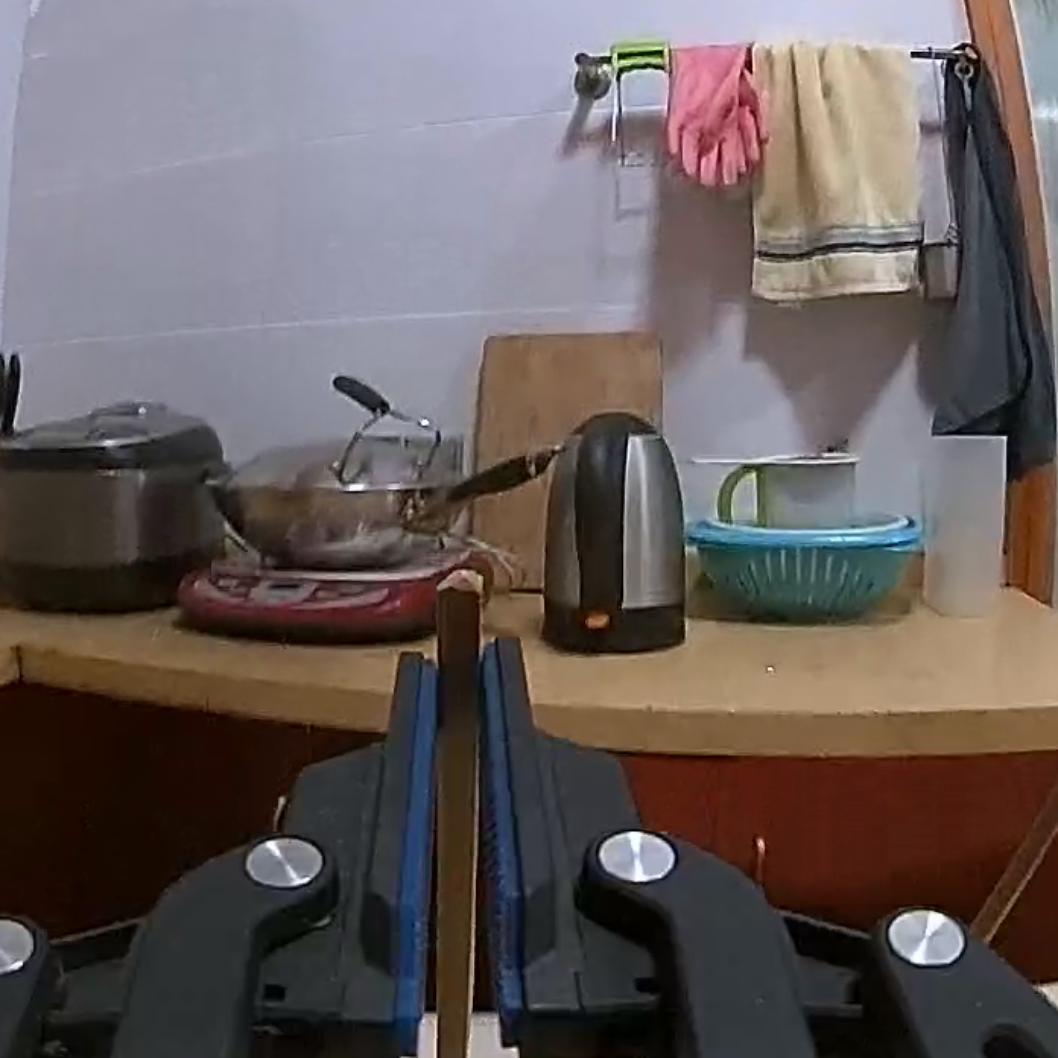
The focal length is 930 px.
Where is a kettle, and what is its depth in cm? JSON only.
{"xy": [613, 557], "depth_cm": 88.0}
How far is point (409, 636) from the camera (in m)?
0.961
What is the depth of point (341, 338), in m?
1.415
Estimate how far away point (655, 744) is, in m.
0.711
